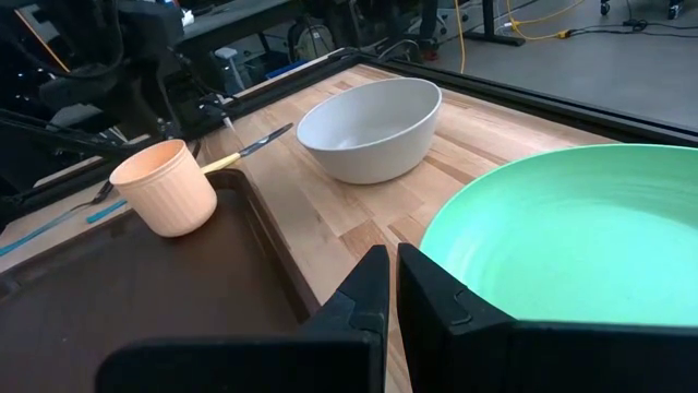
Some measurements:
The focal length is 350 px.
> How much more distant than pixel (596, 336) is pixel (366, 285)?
41 mm
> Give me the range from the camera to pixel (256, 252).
358 mm
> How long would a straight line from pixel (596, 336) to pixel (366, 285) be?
46 mm
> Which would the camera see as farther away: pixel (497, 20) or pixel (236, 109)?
pixel (497, 20)
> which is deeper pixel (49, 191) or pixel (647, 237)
pixel (49, 191)
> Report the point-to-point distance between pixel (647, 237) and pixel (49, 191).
858 mm
